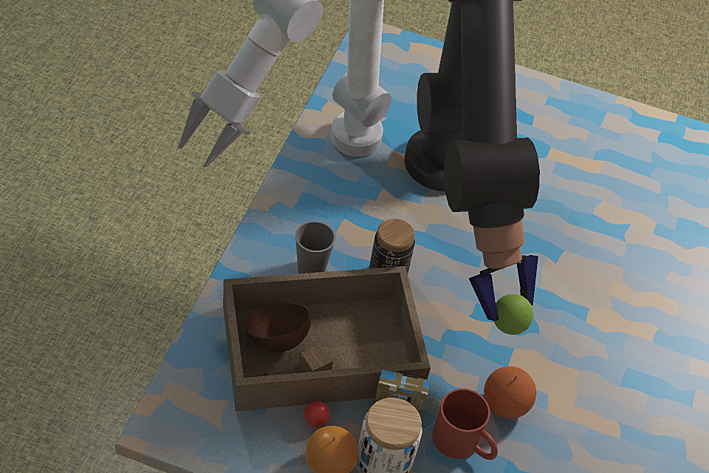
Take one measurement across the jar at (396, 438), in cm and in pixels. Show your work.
Real span ≈ 8.5 cm
Edge pixels: (361, 431), (418, 443)
Span in the image = sqrt((418 - 361)^2 + (443 - 431)^2) = 58 px
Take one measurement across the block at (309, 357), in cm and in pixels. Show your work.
Real span ≈ 4.8 cm
Edge pixels: (299, 359), (329, 356)
Span in the image = sqrt((329 - 299)^2 + (359 - 356)^2) = 30 px
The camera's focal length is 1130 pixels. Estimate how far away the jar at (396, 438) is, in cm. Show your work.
Depth = focal length * real span / span in the image = 1130 * 8.5 / 58 = 165.6 cm
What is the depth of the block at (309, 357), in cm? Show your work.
Depth = focal length * real span / span in the image = 1130 * 4.8 / 30 = 180.8 cm
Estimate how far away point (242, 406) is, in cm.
174.4
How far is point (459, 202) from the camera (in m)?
1.67
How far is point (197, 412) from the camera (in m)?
1.74
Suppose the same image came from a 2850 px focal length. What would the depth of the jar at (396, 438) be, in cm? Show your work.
Depth = focal length * real span / span in the image = 2850 * 8.5 / 58 = 417.7 cm
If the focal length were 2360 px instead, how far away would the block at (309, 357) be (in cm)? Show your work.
Depth = focal length * real span / span in the image = 2360 * 4.8 / 30 = 377.6 cm
